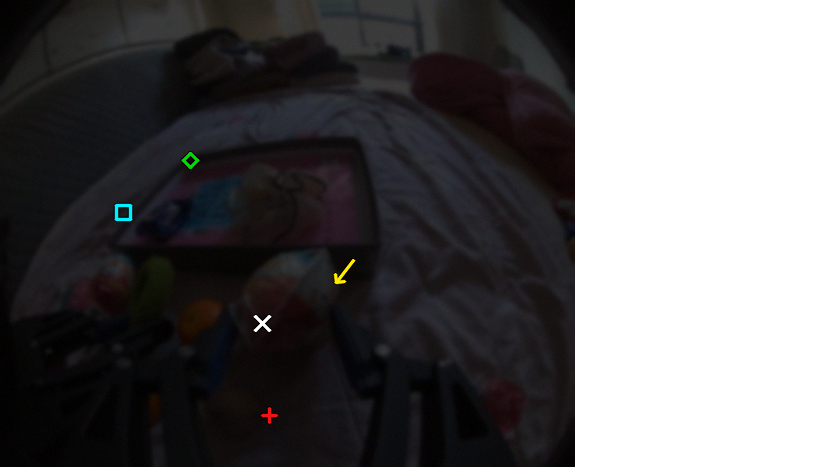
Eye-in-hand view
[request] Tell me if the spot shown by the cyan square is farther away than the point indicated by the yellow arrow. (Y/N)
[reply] Y
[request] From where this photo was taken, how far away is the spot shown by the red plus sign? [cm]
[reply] approx. 10.8 centimeters
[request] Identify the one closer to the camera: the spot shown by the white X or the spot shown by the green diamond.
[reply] the spot shown by the white X
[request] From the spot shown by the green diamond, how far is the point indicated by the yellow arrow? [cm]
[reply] approx. 36.9 centimeters
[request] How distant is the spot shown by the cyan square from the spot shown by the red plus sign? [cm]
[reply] approx. 39.3 centimeters
